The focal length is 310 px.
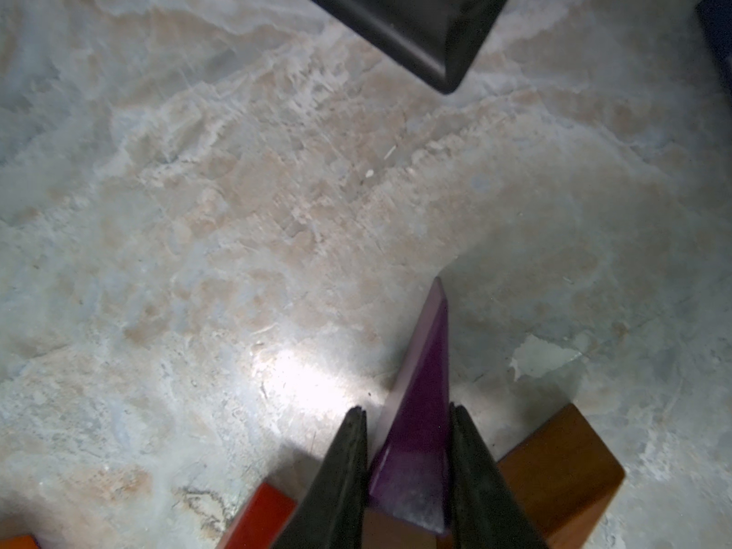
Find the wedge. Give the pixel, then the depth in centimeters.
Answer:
(422, 380), 8.3 centimeters

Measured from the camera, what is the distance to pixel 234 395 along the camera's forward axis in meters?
0.112

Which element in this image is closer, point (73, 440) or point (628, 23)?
point (628, 23)

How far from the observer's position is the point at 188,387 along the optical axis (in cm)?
11.4

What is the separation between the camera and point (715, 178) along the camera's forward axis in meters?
0.080

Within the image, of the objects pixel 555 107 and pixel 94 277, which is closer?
pixel 555 107

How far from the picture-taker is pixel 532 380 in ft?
0.321

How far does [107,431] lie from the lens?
0.120 m

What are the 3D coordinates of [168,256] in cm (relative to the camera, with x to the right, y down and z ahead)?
(-6.3, -0.5, 10.8)

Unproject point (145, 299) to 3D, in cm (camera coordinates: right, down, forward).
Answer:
(-7.1, 0.8, 11.1)

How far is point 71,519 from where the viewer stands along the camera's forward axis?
0.420 ft

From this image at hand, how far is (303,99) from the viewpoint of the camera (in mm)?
94

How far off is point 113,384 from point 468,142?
0.459ft

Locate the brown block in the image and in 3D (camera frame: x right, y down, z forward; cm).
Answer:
(558, 465), at (5.7, 5.3, 8.6)

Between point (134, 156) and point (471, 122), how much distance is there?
104 mm

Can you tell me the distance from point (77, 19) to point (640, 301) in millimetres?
188

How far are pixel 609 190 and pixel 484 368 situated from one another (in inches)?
2.54

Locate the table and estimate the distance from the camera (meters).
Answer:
(192, 238), 0.105 meters

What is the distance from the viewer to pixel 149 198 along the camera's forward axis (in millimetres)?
105
